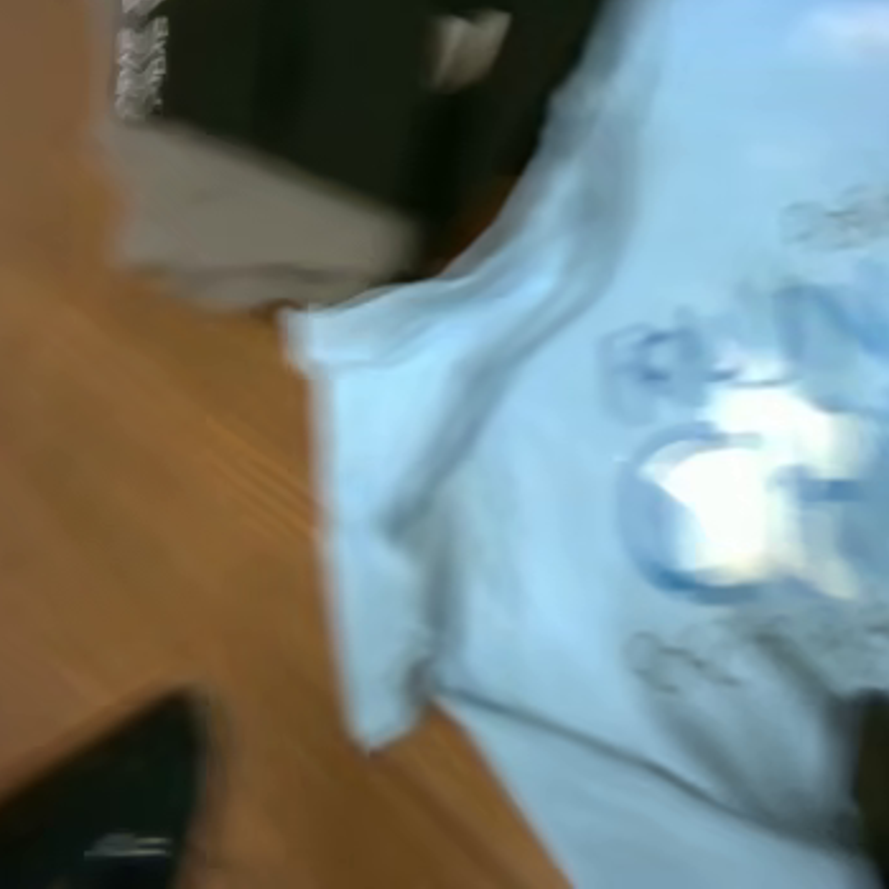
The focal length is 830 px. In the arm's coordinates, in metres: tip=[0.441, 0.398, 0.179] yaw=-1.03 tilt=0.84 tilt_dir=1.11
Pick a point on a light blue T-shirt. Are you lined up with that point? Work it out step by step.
Light blue T-shirt: pixel (852, 413)
Where the gripper would land if lowered vertically: (839, 674)
Gap right in the picture ≈ 0.010 m
Gap up in the picture ≈ 0.079 m
Picture right, in the arm's axes = (cos(yaw), sin(yaw)) = (cos(-1.03), sin(-1.03)) = (0.515, -0.857)
Picture up, in the arm's axes = (-sin(yaw), cos(yaw)) = (0.857, 0.515)
Move = gap right × picture right + gap up × picture up = 0.010 × (0.515, -0.857) + 0.079 × (0.857, 0.515) = (0.073, 0.032) m
Goal = tip + move = (0.441, 0.398) + (0.073, 0.032) = (0.514, 0.430) m
Length of the move = √(0.073² + 0.032²) = 0.080 m
Lined up (within 0.02 m)? 0.080 ≥ 0.02, so no
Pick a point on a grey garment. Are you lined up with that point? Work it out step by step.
Grey garment: pixel (245, 235)
Where the gripper would land if lowered vertically: (839, 674)
Gap right in the picture ≈ -0.229 m
Gap up in the picture ≈ 0.183 m
Picture right, in the arm's axes = (cos(yaw), sin(yaw)) = (cos(-1.03), sin(-1.03)) = (0.515, -0.857)
Picture up, in the arm's axes = (-sin(yaw), cos(yaw)) = (0.857, 0.515)
Move = gap right × picture right + gap up × picture up = -0.229 × (0.515, -0.857) + 0.183 × (0.857, 0.515) = (0.039, 0.290) m
Goal = tip + move = (0.441, 0.398) + (0.039, 0.290) = (0.480, 0.688) m
Length of the move = √(0.039² + 0.290²) = 0.293 m
Lined up (within 0.02 m)? 0.293 ≥ 0.02, so no
